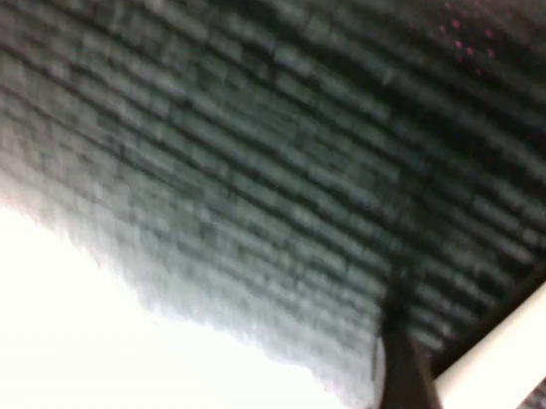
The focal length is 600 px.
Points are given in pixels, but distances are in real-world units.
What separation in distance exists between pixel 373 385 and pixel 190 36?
0.08 meters

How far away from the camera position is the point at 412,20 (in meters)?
0.10

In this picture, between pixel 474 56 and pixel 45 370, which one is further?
pixel 45 370

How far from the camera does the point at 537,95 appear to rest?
105 mm

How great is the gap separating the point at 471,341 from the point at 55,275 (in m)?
0.08

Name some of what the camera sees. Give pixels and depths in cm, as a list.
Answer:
- knife (516, 349): 11.5 cm

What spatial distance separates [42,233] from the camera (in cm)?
12.1

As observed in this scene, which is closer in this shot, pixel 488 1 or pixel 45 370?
pixel 488 1

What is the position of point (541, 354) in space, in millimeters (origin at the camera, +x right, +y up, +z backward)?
(51, -29, -115)

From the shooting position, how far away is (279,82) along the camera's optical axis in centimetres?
10.8

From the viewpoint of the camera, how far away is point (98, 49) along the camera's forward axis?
0.11 m

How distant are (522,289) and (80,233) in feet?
0.28

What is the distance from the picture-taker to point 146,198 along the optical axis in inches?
4.59

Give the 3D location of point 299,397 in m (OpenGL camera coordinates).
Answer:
(0.006, -0.041, -0.126)

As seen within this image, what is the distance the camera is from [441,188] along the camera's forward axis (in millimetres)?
111

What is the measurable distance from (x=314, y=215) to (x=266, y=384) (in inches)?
1.53

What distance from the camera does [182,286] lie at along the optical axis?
4.78 inches
